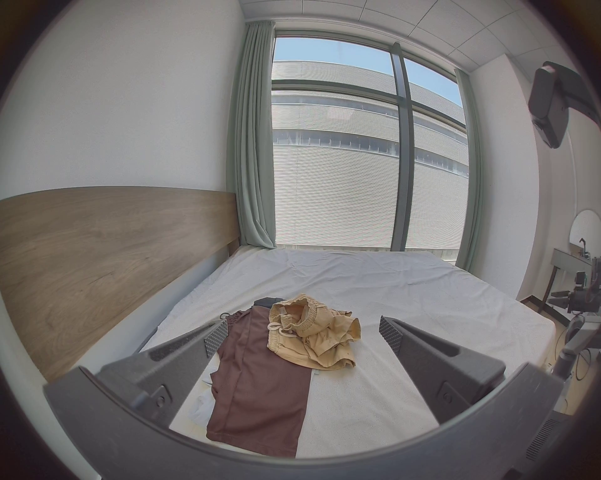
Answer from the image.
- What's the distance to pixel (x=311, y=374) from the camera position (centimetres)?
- Maybe 34.6 centimetres.
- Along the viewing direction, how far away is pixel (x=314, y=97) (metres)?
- Pixel (x=314, y=97) sits about 1.299 metres away.
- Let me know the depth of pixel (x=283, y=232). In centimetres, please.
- Depth: 153.4 centimetres.
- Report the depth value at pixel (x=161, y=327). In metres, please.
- Maybe 0.421 metres.
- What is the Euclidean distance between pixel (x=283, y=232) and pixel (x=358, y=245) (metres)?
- 0.783 metres
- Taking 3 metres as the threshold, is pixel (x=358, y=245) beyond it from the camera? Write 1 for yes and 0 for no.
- 0
